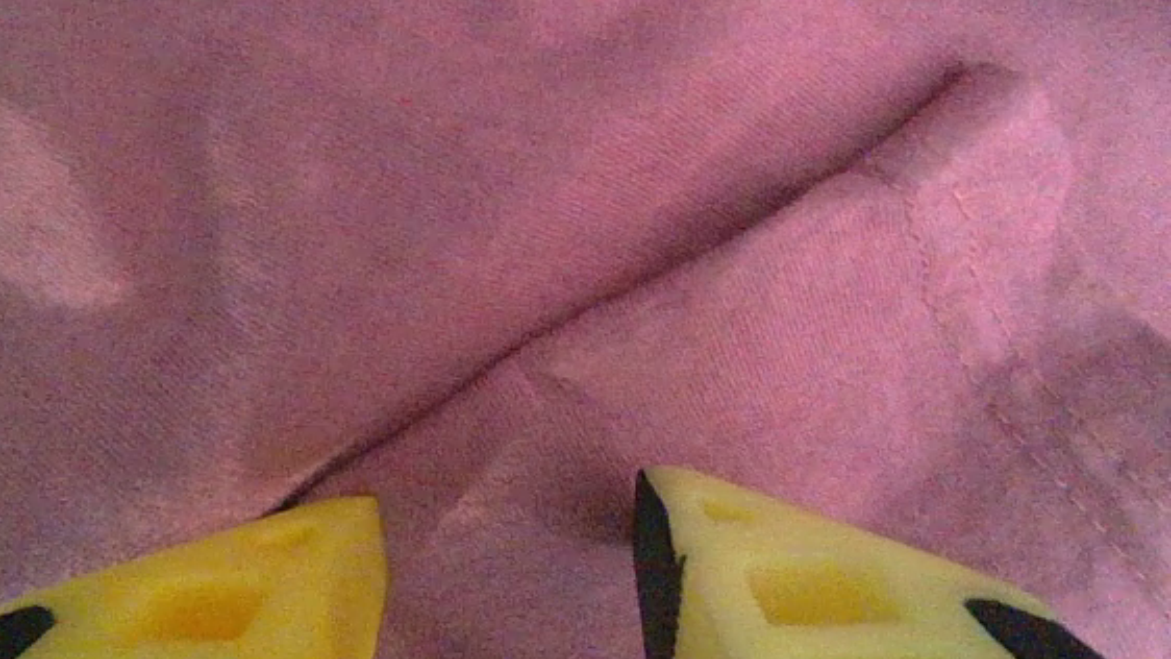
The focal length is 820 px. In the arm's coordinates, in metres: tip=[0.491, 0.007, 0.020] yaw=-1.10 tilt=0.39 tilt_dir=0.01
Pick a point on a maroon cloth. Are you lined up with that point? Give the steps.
Maroon cloth: pixel (465, 113)
Going straight down, the gripper lands at: (500, 502)
Error right in the image ≈ -0.003 m
Error up in the image ≈ 0.045 m
Image right, in the arm's axes = (cos(yaw), sin(yaw)) = (cos(-1.10), sin(-1.10)) = (0.454, -0.891)
Image up, in the arm's axes = (-sin(yaw), cos(yaw)) = (0.891, 0.454)
Move = error right * image right + error up * image up = -0.003 * (0.454, -0.891) + 0.045 * (0.891, 0.454) = (0.039, 0.023) m
Goal = tip + move = (0.491, 0.007) + (0.039, 0.023) = (0.530, 0.030) m
Distance to move = sqrt(0.039^2 + 0.023^2) = 0.045 m
Lined up (within 0.02 m)? 0.045 >= 0.02, so no
